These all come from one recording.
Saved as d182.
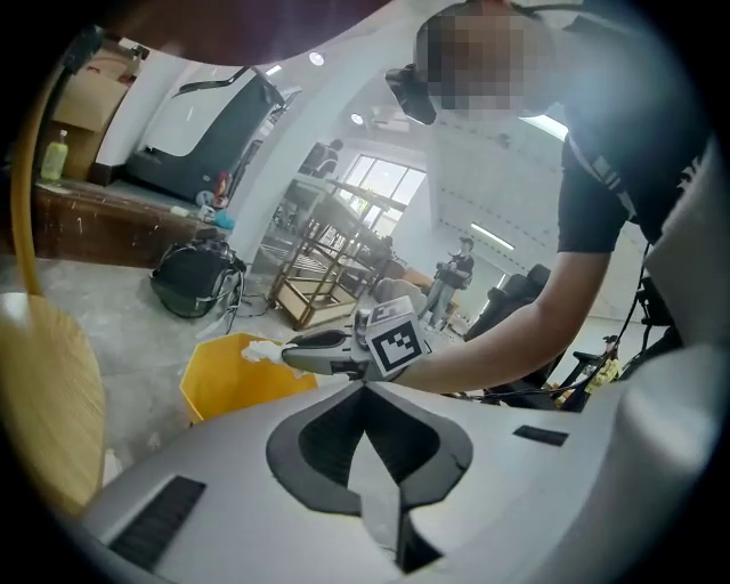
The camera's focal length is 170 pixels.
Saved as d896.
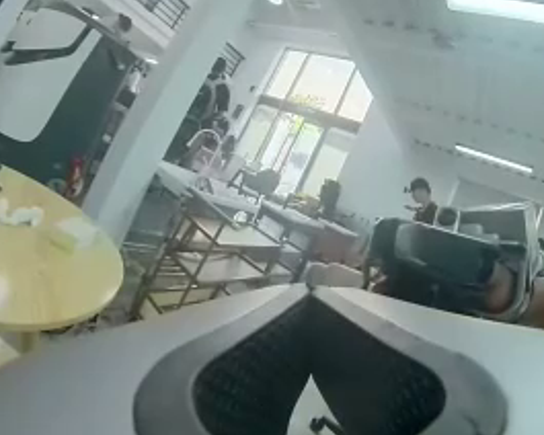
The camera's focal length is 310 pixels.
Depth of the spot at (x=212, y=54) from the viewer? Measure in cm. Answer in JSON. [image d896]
{"value_cm": 161}
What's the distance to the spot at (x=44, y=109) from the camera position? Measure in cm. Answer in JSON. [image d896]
{"value_cm": 148}
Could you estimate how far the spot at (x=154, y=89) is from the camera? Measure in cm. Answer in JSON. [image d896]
{"value_cm": 154}
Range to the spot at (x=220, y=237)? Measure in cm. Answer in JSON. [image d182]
{"value_cm": 76}
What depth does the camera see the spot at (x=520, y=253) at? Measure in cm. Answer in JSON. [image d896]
{"value_cm": 19}
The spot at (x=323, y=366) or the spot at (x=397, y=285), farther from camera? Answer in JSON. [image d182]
{"value": "spot at (x=397, y=285)"}
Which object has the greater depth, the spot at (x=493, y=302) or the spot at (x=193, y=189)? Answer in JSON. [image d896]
{"value": "spot at (x=193, y=189)"}
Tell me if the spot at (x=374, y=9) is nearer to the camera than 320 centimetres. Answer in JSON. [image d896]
{"value": true}
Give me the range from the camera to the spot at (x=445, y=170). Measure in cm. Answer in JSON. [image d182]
{"value_cm": 275}
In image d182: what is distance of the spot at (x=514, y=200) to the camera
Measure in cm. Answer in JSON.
{"value_cm": 232}
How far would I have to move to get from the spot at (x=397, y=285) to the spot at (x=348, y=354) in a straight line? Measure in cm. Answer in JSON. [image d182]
{"value_cm": 235}
